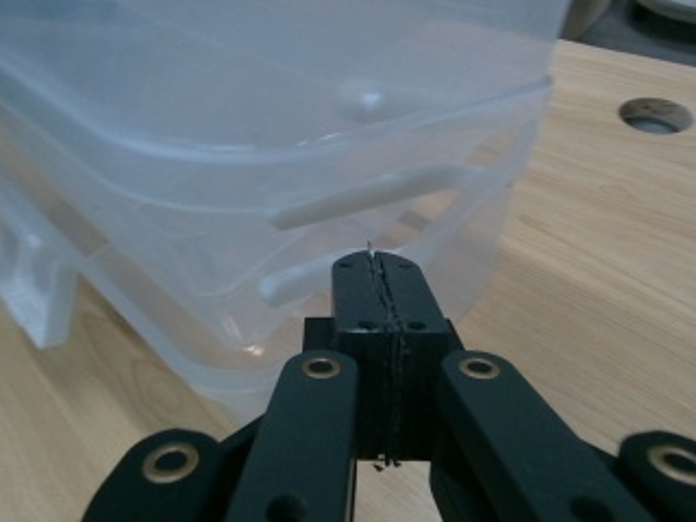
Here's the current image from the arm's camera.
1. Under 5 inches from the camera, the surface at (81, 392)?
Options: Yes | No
No
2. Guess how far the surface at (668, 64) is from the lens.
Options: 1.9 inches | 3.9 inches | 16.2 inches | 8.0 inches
16.2 inches
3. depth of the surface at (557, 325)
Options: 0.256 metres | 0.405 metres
0.256 metres
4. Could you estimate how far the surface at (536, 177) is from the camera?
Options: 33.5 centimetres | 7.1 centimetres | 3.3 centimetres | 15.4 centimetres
33.5 centimetres
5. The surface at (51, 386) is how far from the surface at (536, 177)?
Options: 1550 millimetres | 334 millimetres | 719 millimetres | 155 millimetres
334 millimetres
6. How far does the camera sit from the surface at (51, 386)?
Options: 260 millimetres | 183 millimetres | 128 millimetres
260 millimetres
